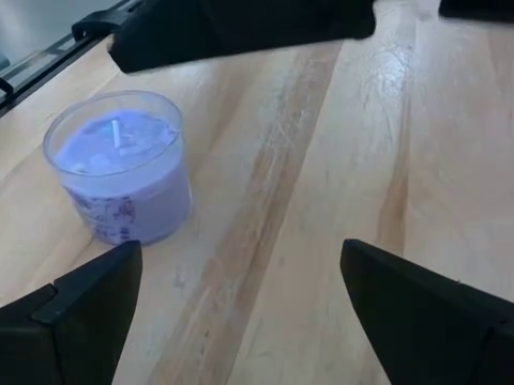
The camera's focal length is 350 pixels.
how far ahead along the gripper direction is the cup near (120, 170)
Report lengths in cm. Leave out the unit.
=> 2.0
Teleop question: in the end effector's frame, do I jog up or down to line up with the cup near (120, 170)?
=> up
